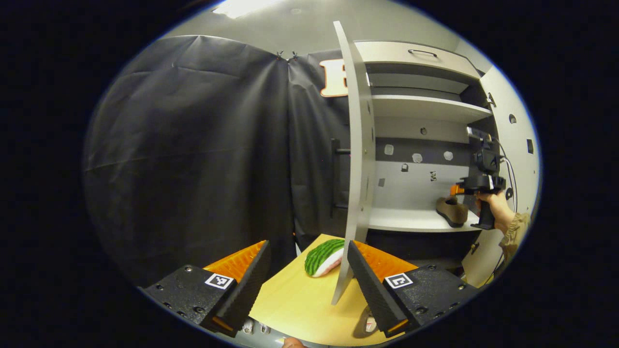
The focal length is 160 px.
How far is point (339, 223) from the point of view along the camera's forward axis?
0.858 metres

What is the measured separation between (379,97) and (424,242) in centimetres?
72.2

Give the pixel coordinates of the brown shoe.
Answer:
(452, 211)

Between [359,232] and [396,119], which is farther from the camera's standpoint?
[396,119]

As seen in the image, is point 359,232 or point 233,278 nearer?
point 233,278

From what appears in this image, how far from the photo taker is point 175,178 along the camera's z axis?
36.6 cm

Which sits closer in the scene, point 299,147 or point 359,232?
point 359,232

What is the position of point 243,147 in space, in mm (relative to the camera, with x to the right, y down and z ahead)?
(-280, -141, 606)

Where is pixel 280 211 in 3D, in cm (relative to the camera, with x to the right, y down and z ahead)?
(-15.7, 22.0, 83.6)

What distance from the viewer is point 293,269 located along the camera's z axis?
61.1cm

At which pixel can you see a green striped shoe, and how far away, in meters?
(323, 256), 0.609 meters

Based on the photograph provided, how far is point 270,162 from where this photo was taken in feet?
2.478

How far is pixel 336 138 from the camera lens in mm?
794

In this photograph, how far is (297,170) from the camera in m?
0.882

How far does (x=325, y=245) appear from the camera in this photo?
0.671 m

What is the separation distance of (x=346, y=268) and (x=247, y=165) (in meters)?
0.573

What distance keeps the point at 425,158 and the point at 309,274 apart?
0.790 m

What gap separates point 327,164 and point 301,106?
1.357 ft

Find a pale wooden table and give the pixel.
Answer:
[299,304]

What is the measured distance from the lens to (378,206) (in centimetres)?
62.5
